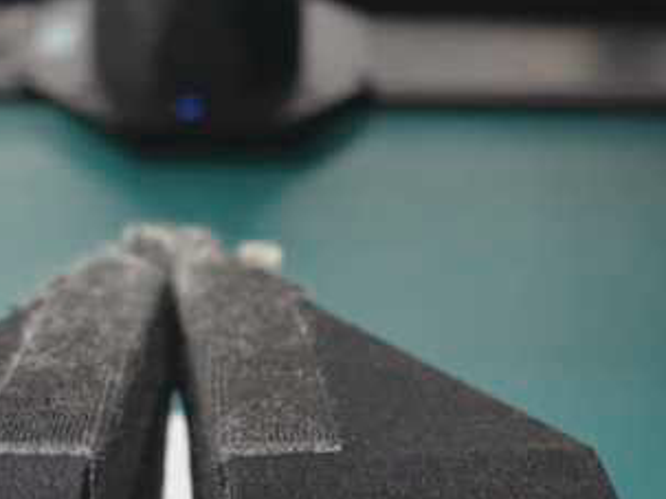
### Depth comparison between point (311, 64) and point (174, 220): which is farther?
point (311, 64)

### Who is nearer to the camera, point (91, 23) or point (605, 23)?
point (91, 23)

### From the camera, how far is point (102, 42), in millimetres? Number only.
801

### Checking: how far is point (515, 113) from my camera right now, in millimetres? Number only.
869

